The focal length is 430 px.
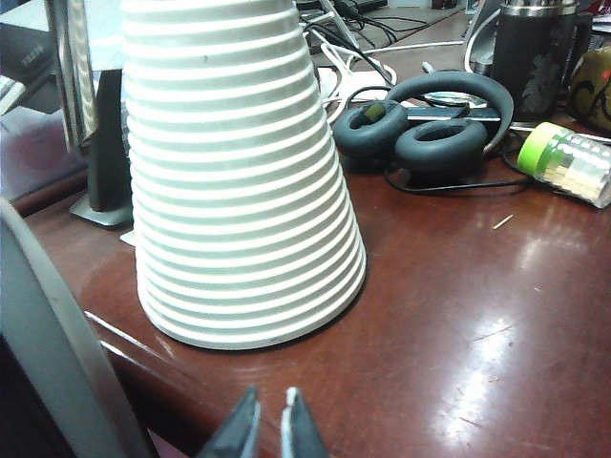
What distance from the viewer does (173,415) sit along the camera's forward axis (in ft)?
0.82

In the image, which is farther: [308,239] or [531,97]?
[531,97]

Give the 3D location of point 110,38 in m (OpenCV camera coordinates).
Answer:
(-0.134, -0.127, 0.288)

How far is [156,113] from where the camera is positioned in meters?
0.22

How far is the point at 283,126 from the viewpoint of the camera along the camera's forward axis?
9.14 inches

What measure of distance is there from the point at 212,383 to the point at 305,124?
156 millimetres

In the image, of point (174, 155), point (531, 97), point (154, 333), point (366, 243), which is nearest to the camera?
point (174, 155)

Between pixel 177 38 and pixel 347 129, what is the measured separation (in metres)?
0.27

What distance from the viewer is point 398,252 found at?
341 mm

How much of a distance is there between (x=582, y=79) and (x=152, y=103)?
0.52 meters

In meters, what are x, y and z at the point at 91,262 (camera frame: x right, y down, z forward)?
(-0.181, 0.027, 0.354)

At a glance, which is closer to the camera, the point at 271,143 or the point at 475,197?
the point at 271,143

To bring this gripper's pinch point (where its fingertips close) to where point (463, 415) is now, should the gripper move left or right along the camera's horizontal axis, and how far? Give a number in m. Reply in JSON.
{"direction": "right", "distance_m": 0.086}

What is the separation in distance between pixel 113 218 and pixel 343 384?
27.0 cm

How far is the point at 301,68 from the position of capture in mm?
236

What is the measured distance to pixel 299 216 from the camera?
25.1 cm

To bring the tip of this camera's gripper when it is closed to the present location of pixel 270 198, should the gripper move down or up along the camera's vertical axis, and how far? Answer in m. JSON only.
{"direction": "up", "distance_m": 0.055}

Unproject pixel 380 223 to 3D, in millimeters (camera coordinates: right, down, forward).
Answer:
(58, -6, 377)

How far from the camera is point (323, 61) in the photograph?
86.2 cm

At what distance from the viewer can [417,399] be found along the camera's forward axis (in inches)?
9.09

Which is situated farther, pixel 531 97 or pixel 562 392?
pixel 531 97

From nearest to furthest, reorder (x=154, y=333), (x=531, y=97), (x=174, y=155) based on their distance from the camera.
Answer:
(x=174, y=155)
(x=154, y=333)
(x=531, y=97)

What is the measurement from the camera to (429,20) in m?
1.32

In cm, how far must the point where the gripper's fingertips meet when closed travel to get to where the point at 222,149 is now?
15.6

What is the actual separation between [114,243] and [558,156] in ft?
1.29

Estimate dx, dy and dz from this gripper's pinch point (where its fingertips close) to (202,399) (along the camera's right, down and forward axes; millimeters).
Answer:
(-52, 55, 145)

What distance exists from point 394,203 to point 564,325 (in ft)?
0.59
